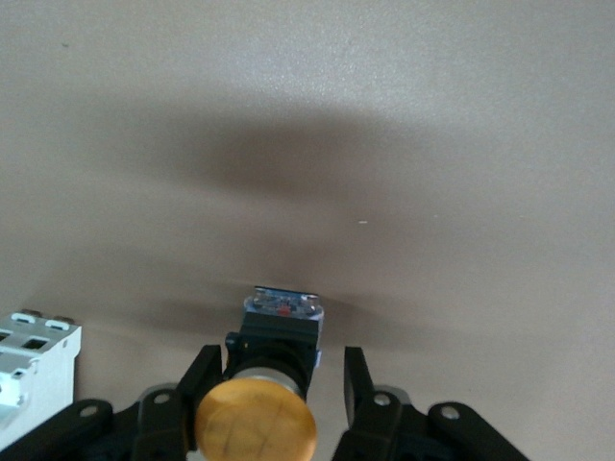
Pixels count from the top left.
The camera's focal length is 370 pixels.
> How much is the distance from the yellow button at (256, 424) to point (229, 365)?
Approximately 38 mm
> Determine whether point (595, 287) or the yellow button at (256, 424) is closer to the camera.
The yellow button at (256, 424)
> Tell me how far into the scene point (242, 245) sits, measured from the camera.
Approximately 179 mm
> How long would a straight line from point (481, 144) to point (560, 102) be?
Approximately 36 mm
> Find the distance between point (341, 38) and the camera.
Approximately 151 mm
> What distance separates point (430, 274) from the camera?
Approximately 181 mm
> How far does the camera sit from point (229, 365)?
Approximately 144 mm
